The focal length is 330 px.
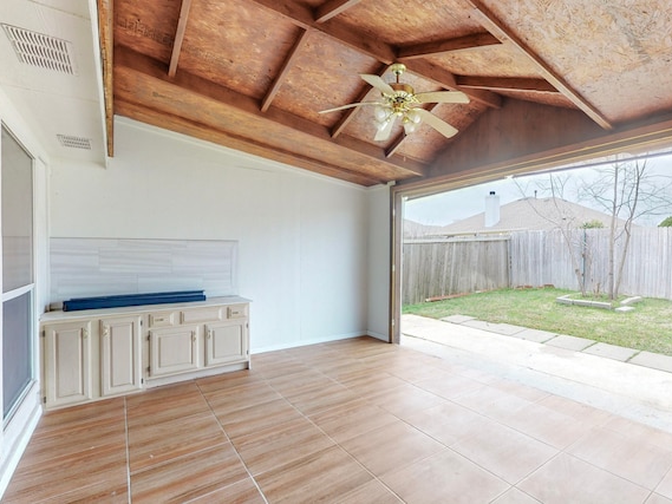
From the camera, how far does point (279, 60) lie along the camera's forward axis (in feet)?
8.84

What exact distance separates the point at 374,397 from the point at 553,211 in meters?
4.52

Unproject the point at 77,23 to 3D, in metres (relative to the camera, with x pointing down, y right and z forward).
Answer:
(-0.97, -1.10, 1.37)

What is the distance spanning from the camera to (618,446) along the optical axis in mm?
2329

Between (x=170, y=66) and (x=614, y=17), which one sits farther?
(x=170, y=66)

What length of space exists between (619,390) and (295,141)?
4.12 metres

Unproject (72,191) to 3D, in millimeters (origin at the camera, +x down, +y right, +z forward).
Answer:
(-607, -2653, 3253)

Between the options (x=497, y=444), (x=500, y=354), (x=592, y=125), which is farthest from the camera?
(x=500, y=354)

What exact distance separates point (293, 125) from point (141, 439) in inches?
119

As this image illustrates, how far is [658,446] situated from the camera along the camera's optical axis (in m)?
2.34

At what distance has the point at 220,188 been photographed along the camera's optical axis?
4029 mm

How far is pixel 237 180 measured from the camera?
13.6 feet

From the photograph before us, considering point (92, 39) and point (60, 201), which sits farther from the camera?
point (60, 201)

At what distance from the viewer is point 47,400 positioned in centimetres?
267

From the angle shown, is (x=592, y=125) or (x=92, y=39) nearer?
(x=92, y=39)

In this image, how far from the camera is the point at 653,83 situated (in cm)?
222

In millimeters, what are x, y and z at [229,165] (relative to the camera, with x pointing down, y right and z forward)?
(-1078, -1331, 4086)

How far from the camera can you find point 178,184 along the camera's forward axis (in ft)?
12.4

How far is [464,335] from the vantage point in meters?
5.12

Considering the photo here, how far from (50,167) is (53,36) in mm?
2284

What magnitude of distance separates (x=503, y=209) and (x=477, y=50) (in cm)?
571

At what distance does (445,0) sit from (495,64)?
0.83 meters

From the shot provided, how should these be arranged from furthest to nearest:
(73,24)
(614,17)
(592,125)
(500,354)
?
(500,354) > (592,125) > (614,17) > (73,24)
